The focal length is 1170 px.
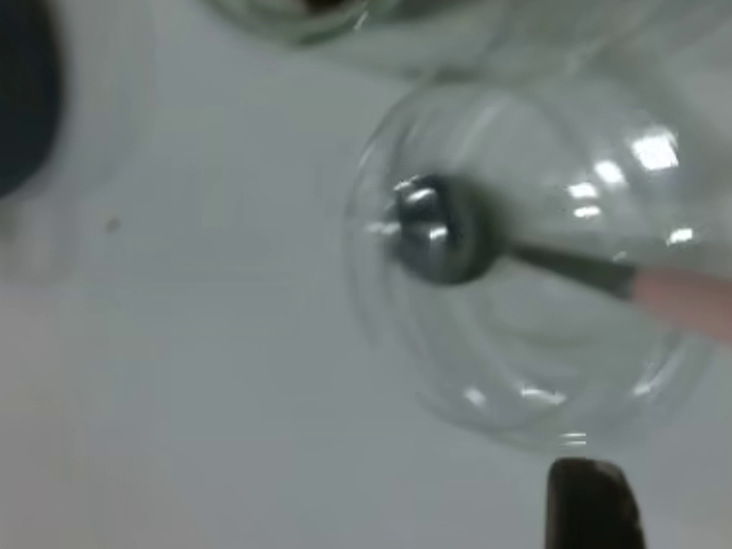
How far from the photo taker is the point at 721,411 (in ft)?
0.755

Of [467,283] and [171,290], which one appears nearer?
[467,283]

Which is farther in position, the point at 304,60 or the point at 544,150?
the point at 304,60

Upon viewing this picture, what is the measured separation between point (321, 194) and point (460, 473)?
8.1 centimetres

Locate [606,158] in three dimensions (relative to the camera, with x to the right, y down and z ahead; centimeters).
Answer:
(5.0, -2.4, 24.3)

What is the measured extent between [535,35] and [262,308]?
122 millimetres

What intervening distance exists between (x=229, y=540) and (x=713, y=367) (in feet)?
0.594

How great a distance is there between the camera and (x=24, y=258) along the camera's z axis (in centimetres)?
43.2

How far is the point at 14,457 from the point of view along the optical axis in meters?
0.460

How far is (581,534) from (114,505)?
32.5cm

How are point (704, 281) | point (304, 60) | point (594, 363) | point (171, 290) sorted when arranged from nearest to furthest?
1. point (704, 281)
2. point (594, 363)
3. point (304, 60)
4. point (171, 290)

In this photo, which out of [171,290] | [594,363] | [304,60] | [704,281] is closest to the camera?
[704,281]

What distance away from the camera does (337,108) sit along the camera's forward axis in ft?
0.985

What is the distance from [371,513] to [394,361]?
0.142ft

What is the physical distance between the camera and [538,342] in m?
0.262

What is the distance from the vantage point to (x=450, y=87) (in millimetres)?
271

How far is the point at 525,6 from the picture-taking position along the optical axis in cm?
25.3

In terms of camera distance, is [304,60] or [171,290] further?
[171,290]

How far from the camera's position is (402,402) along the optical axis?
0.297 m

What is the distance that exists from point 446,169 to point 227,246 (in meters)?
0.091

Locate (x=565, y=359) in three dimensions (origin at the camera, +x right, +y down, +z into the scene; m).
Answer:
(0.044, 0.019, 0.257)

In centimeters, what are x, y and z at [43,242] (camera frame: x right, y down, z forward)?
(-11.5, -1.1, 42.1)

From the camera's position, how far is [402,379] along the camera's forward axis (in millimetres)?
295
